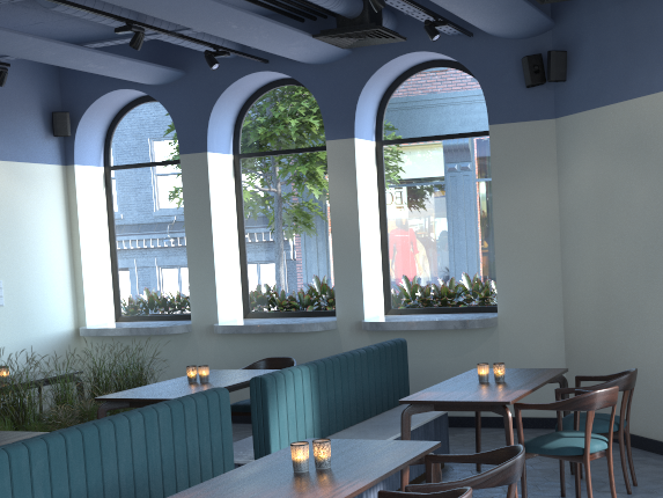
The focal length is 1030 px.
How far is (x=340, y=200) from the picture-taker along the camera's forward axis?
9.65 metres

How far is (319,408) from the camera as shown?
259 inches

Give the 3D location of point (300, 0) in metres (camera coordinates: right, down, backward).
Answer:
(-0.26, -2.11, -8.96)

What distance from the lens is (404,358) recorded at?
7904 mm

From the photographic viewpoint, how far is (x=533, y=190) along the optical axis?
348 inches

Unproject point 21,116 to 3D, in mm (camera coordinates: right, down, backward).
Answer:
(-3034, -1289, -10503)

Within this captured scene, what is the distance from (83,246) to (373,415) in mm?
4845

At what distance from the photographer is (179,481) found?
17.0 feet

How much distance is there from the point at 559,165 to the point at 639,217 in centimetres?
121

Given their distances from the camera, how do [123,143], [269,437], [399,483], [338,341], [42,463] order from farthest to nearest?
[123,143] > [338,341] > [399,483] > [269,437] > [42,463]

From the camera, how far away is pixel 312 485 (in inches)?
157

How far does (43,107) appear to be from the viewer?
10793mm

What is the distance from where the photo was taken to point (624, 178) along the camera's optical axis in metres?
7.81

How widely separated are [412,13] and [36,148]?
4.43 m

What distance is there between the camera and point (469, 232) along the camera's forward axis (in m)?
9.61

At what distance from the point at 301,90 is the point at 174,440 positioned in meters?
5.79

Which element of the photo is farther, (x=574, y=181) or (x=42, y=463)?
(x=574, y=181)

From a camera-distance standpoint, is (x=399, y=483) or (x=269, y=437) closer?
(x=269, y=437)

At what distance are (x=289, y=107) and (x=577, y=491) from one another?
5442mm

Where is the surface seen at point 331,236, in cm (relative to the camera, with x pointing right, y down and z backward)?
(0, -12, -1025)

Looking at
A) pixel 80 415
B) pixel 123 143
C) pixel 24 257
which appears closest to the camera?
pixel 80 415

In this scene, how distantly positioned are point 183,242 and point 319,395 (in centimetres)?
476
